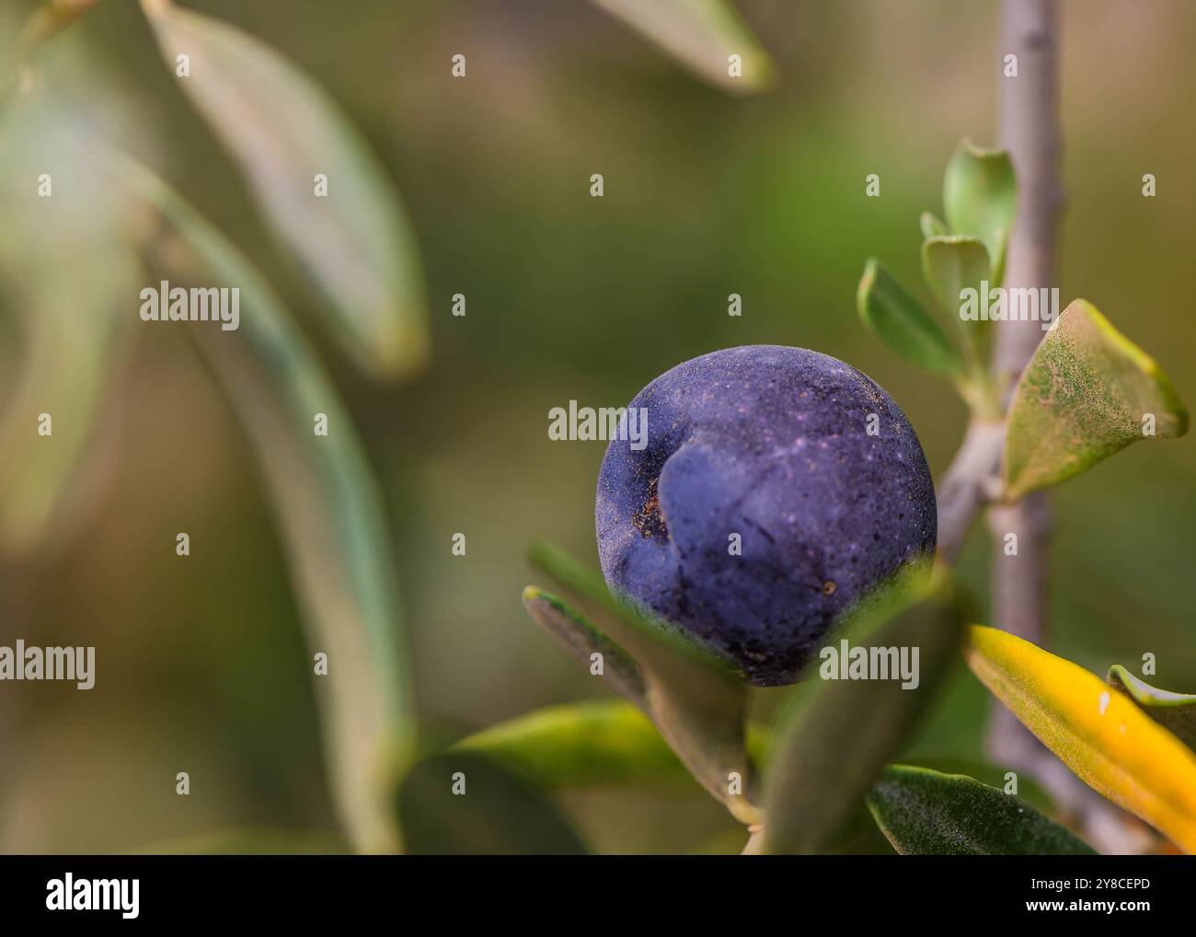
Q1. From the ripe purple olive near column 764, row 503, how far is the green olive leaf near column 307, row 514? A rough figure will do.
A1. 34 millimetres

Q2. Say the depth of the green olive leaf near column 307, row 514. A rough figure will do.
A2. 94 millimetres

Q3. Give me the width of the ripe purple olive, please. A rough figure will do.
A3. 14 millimetres

